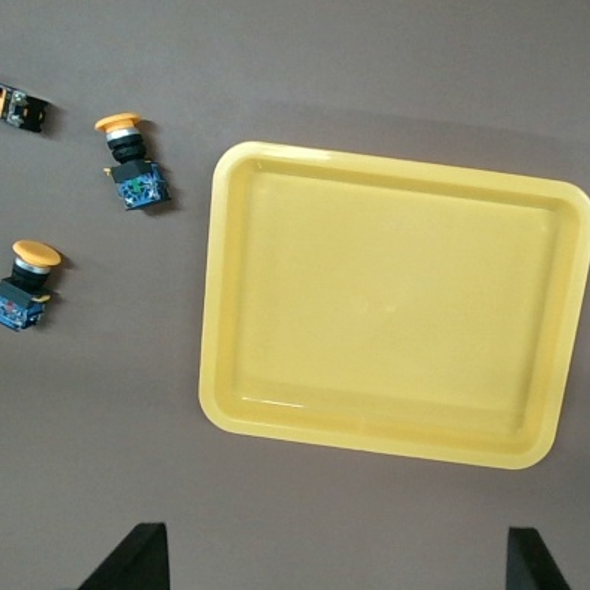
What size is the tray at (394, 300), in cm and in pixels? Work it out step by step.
True size ≈ 33.3 cm
Opposite edges: (206, 282), (575, 330)
Size in pixels = √((575 - 206)² + (330 - 282)²) = 372 px
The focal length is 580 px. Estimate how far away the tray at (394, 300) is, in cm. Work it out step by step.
Distance from the camera = focal length · true size / size in pixels = 580 · 33.3 / 372 = 51.9 cm
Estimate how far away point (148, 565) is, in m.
0.137
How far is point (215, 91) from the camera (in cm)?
50.9
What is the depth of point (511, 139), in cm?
50.9
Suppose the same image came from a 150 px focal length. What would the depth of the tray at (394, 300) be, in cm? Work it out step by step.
Distance from the camera = focal length · true size / size in pixels = 150 · 33.3 / 372 = 13.4 cm
